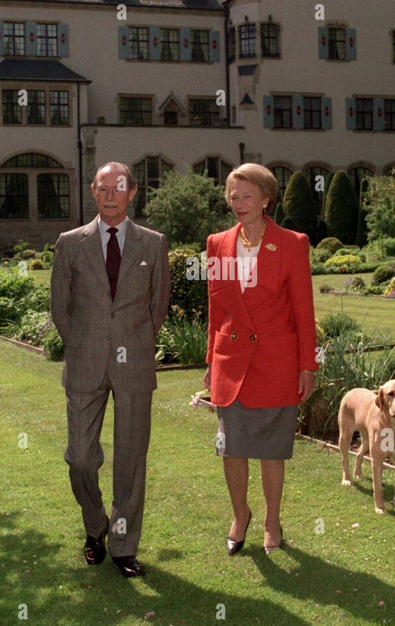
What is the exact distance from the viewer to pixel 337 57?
42578 millimetres

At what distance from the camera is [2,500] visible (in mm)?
6739

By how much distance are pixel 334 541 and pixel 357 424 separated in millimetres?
1067

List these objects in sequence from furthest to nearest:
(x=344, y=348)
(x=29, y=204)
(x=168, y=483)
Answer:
(x=29, y=204)
(x=344, y=348)
(x=168, y=483)

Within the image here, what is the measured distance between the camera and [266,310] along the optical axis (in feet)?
17.1

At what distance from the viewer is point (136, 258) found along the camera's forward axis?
5.12m

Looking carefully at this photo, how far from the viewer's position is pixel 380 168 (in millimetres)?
43185

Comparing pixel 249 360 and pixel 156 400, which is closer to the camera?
pixel 249 360

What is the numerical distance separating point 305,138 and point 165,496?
3691 centimetres

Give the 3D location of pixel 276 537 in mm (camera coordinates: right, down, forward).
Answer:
(463, 1312, 5539)

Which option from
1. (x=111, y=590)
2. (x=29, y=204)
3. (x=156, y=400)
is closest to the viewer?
(x=111, y=590)

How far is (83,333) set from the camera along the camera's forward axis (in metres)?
5.10

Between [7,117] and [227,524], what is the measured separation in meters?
35.1

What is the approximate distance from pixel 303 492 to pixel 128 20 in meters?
37.7

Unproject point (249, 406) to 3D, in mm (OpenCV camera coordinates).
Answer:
(287, 515, 5220)

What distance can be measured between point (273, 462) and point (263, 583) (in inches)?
25.9

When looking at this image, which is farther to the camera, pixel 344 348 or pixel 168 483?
pixel 344 348

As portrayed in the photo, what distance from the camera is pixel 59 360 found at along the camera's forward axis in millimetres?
13431

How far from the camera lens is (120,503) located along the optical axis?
518 centimetres

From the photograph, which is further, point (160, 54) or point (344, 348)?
point (160, 54)

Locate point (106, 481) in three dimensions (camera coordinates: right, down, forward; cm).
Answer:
(-69, 129, 727)

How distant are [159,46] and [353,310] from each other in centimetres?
2627

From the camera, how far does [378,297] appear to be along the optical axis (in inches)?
863
